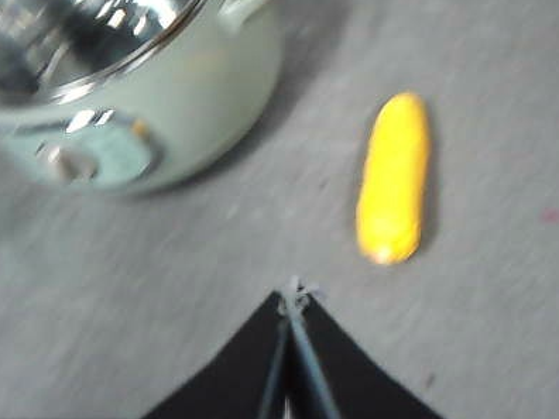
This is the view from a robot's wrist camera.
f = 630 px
With the gripper as reference, the pot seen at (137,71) sits to the left.
The left/right gap between the gripper fingers and the corn measures 65 millimeters to the right.
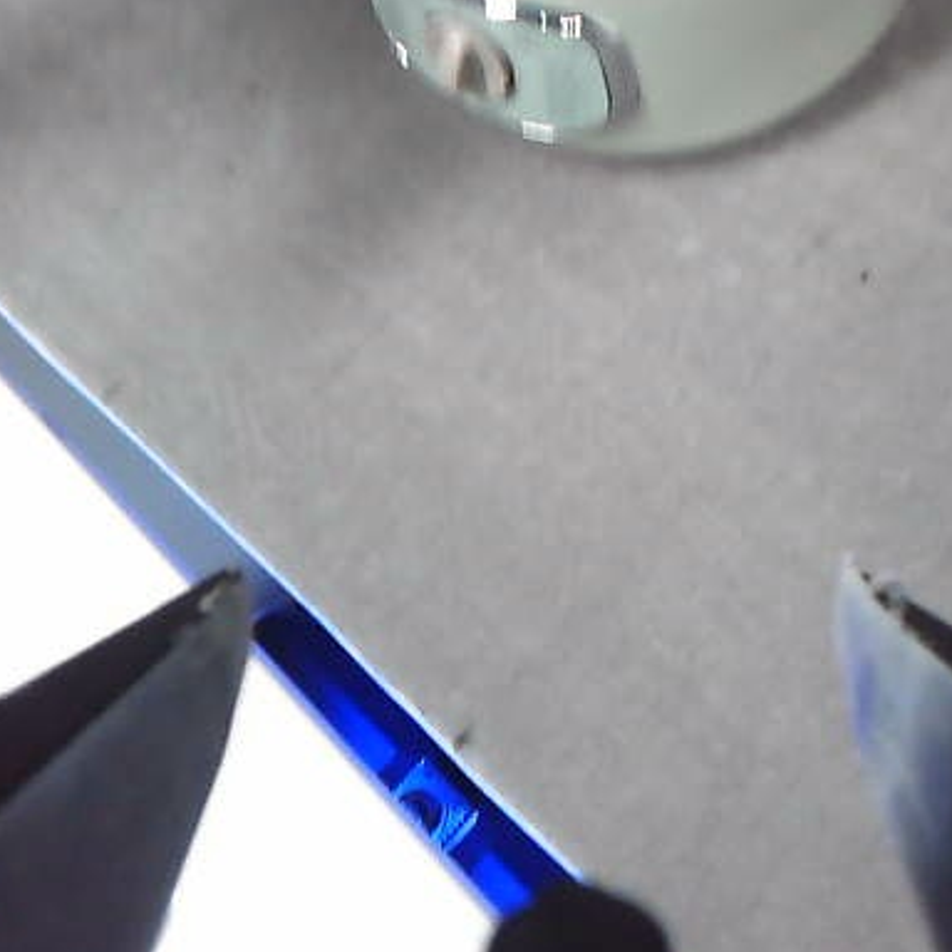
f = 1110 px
With the gripper as reference, the pot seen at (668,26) sits to the right.
